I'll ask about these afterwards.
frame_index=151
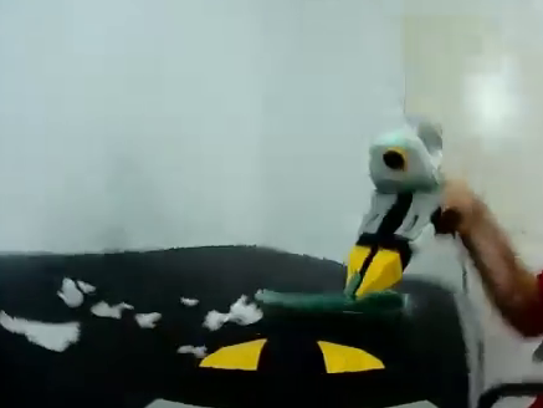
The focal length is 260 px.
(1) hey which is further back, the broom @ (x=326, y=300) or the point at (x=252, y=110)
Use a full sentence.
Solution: Measured from the camera, the farther of the broom @ (x=326, y=300) and the point at (x=252, y=110) is the point at (x=252, y=110).
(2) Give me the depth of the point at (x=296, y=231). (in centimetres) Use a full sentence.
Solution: The camera sees the point at (x=296, y=231) at a depth of 88.5 cm.
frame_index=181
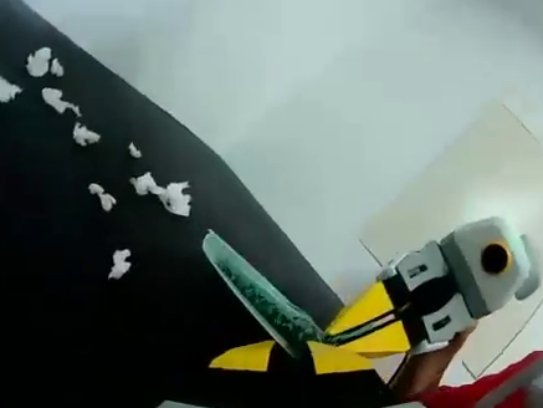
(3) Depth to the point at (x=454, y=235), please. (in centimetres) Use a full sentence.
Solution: Seen from the camera, the point at (x=454, y=235) lies at a depth of 17.7 cm.
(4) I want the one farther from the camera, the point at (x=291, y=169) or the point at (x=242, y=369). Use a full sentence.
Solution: Of the two, the point at (x=291, y=169) and the point at (x=242, y=369), the farther is the point at (x=291, y=169).
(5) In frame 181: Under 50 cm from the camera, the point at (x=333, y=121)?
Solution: No.
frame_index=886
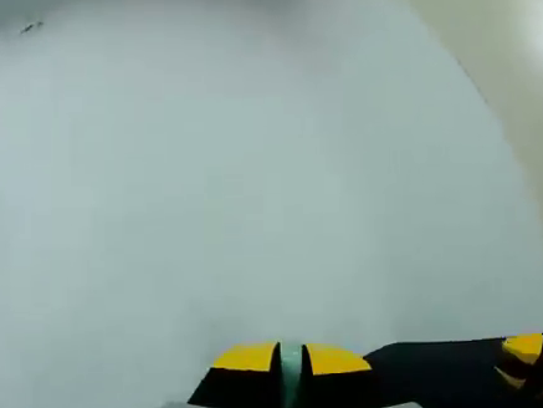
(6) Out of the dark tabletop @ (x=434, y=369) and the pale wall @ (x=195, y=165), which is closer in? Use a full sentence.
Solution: Of the dark tabletop @ (x=434, y=369) and the pale wall @ (x=195, y=165), the one in front from the camera's view is the dark tabletop.
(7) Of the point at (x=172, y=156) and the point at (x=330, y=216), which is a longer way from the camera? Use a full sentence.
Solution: Between the point at (x=172, y=156) and the point at (x=330, y=216), the more distant from the lens is the point at (x=330, y=216).
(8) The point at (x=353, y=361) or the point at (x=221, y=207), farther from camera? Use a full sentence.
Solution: Seen from the camera, of the point at (x=353, y=361) and the point at (x=221, y=207) the further one is the point at (x=221, y=207).
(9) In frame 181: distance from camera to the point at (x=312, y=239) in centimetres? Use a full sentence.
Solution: Looking through the camera, the point at (x=312, y=239) is about 74.3 cm away.
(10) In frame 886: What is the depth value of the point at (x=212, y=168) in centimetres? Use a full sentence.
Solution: Relative to the camera, the point at (x=212, y=168) sits at a depth of 69.3 cm.
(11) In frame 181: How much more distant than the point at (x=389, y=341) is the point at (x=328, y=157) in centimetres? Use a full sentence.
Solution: Along the optical axis, the point at (x=328, y=157) lies beyond the point at (x=389, y=341) by 65.9 cm.
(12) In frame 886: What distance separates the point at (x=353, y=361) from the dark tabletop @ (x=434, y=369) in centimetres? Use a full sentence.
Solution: The estimated distance from the dark tabletop @ (x=434, y=369) to the point at (x=353, y=361) is 49.6 cm.
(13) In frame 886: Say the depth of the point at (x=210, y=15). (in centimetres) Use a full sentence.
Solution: Seen from the camera, the point at (x=210, y=15) lies at a depth of 92.0 cm.
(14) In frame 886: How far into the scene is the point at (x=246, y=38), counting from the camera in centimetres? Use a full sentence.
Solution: Looking through the camera, the point at (x=246, y=38) is about 93.0 cm away.
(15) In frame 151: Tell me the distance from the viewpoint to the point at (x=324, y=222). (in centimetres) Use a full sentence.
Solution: Along the camera's viewing axis, the point at (x=324, y=222) is 82.6 cm out.
